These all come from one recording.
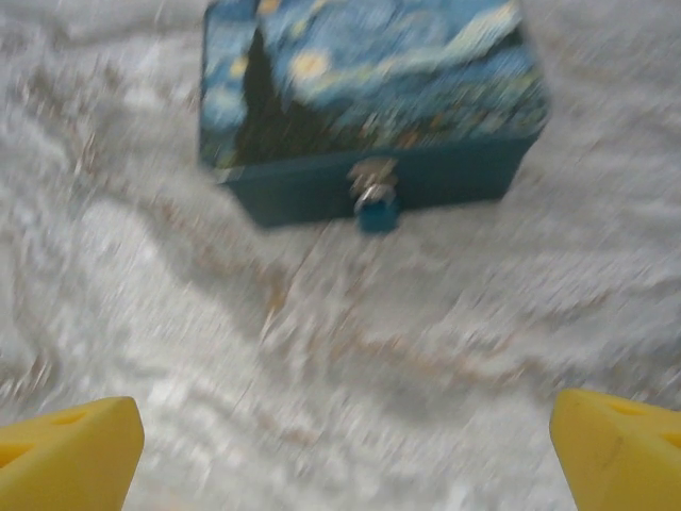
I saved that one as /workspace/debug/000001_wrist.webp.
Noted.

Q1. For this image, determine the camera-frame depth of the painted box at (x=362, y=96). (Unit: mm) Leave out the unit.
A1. 206

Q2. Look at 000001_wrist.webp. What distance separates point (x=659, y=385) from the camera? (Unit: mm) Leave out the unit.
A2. 212

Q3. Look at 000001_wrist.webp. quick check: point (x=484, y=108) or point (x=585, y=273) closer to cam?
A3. point (x=484, y=108)

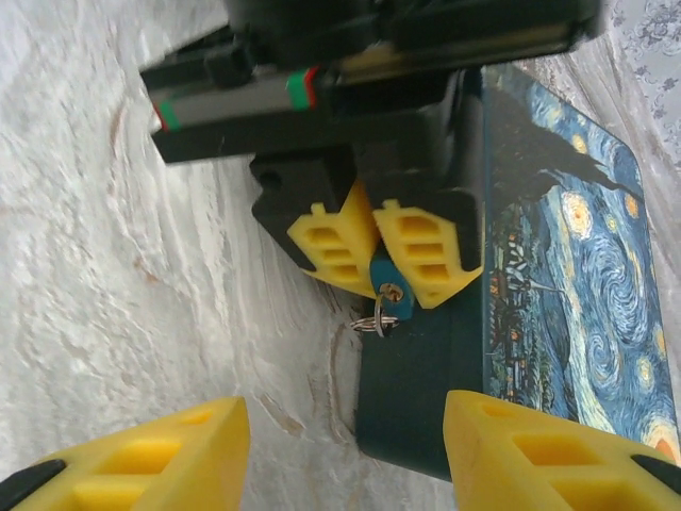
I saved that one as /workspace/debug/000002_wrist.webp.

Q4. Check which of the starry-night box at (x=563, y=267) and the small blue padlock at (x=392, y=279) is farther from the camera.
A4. starry-night box

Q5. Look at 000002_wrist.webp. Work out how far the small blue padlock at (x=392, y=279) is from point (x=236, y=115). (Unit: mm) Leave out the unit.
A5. 67

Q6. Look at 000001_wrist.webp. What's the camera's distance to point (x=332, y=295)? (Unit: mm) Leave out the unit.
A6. 252

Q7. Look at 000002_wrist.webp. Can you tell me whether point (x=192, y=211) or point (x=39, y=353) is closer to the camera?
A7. point (x=39, y=353)

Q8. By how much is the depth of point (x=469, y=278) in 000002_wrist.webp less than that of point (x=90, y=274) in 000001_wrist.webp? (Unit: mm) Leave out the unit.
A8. 155

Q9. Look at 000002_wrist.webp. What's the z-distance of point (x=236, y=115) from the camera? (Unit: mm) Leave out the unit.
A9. 91

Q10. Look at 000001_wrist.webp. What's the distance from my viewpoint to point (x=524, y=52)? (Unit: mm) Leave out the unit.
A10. 204

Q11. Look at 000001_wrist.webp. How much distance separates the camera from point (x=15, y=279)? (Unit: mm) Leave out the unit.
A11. 282

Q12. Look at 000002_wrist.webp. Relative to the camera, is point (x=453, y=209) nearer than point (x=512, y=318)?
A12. Yes

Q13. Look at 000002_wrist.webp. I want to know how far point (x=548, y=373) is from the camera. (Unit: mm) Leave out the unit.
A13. 147

